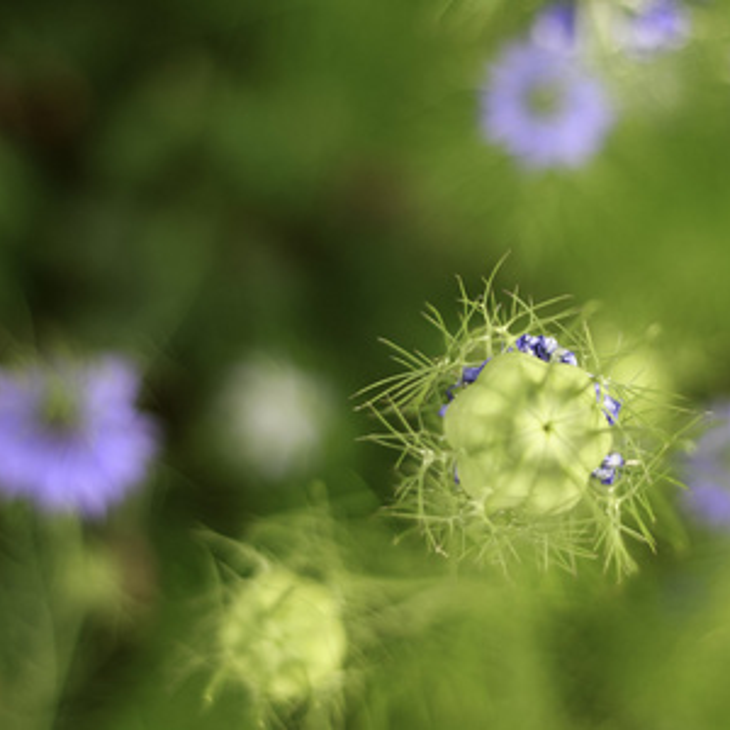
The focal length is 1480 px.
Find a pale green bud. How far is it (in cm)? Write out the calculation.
Pixel: (529, 434)
Opposite edges: (470, 495), (587, 373)
Apparent span = √((587 − 470)² + (495 − 373)²) = 169 px
True span ≈ 2.4 cm
Depth = focal length × true span / apparent span = 1480 × 2.4 / 169 = 21.0 cm
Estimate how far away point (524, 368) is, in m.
0.21
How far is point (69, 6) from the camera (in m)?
0.32
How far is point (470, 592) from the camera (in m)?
0.28
